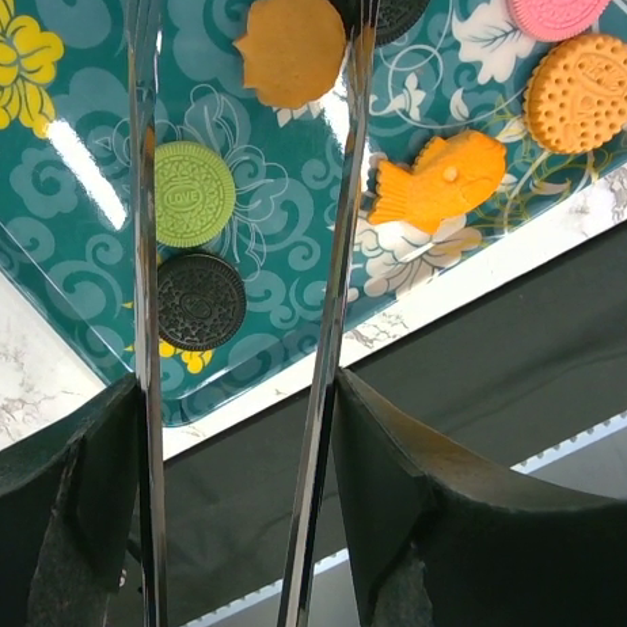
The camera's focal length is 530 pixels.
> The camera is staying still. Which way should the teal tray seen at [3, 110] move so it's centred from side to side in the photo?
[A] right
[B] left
A
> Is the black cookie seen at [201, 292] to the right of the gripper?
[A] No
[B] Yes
A
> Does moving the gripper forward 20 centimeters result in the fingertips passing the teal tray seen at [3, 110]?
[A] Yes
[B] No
A
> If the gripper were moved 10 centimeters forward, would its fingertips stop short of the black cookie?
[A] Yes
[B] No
B
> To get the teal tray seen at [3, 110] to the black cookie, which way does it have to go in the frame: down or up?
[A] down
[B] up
A
